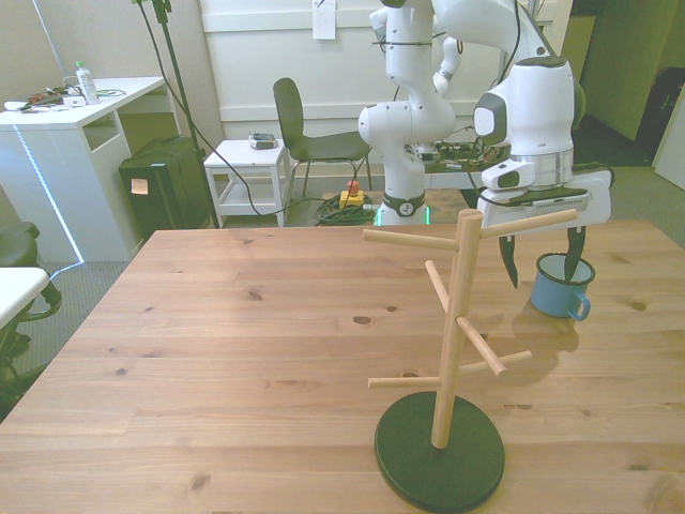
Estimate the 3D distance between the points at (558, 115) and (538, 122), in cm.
2.5
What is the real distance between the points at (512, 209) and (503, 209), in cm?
1.3
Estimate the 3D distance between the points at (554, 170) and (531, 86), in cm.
12.3
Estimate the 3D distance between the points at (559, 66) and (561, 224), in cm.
22.9
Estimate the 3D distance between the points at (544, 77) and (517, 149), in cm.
10.1
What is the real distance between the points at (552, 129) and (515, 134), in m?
0.05
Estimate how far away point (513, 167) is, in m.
0.63
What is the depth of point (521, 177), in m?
0.62
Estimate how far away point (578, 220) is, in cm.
65.3
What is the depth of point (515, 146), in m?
0.63
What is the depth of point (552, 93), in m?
0.57
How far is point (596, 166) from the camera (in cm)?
63.6
